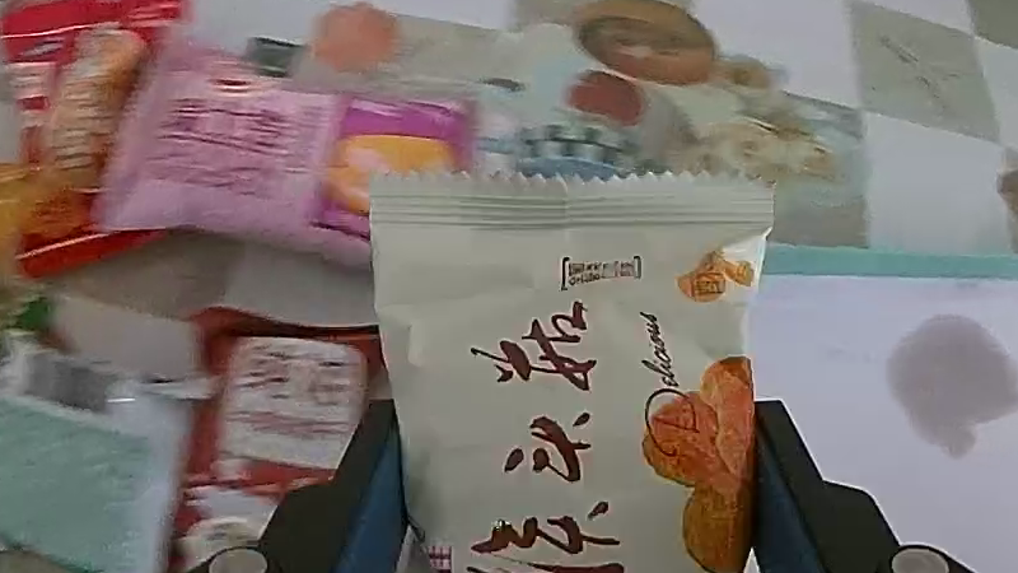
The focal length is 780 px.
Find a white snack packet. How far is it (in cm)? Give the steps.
Pixel: (561, 330)
Edges: (403, 451), (753, 449)
Apparent size = √((753 - 403)² + (451 - 449)²) = 350 px
Real size ≈ 4.9 cm
Distance from the camera = focal length × real size / apparent size = 780 × 4.9 / 350 = 10.9 cm
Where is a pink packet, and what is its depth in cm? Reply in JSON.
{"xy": [229, 152], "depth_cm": 18.4}
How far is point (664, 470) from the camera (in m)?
0.102
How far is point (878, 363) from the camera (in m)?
0.227
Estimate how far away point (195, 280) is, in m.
0.210
